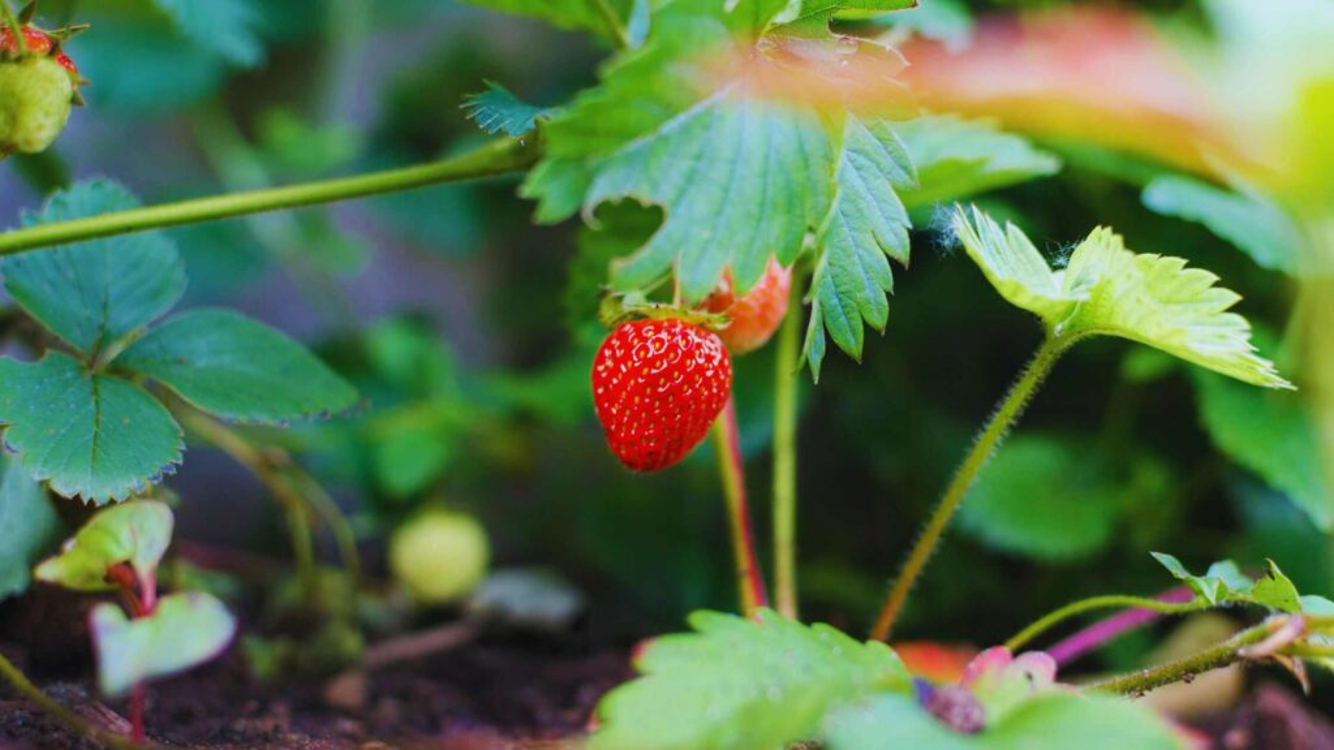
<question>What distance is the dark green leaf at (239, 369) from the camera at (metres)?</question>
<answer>0.292 metres</answer>
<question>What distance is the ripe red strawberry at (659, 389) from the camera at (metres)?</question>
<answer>0.259 metres</answer>
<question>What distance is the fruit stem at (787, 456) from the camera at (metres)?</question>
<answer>0.321 metres</answer>
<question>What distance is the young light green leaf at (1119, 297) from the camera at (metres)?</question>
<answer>0.250 metres</answer>
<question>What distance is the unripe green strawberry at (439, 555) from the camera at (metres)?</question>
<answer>0.394 metres</answer>
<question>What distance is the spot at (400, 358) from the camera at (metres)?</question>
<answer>0.424 metres</answer>
